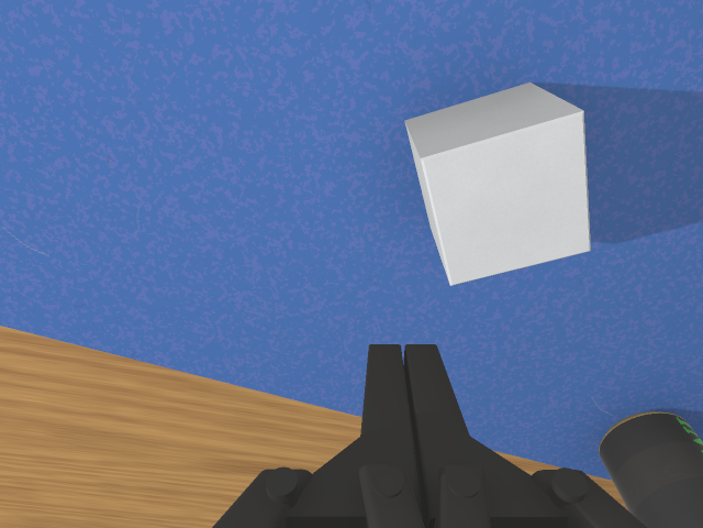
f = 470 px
Input: How far is the cube seen at x=503, y=180 from where the picture was taken, in cm? Roughly is fine.
Output: 15 cm.
Input: How far is the surface at x=45, y=408 from me, looking through this camera, in cm? Roughly is fine.
Output: 27 cm.
Input: Which one is more distant from the lens: the surface at x=628, y=350 or the surface at x=692, y=144?
Output: The surface at x=628, y=350.
Input: How far does the surface at x=46, y=128 sit from the cube seen at x=503, y=180, in cm? Roughly is fine.
Output: 18 cm.
Input: how far away is the surface at x=86, y=386 from the camera in this shot
(Unit: cm) Roughly is fine.
Output: 26 cm.
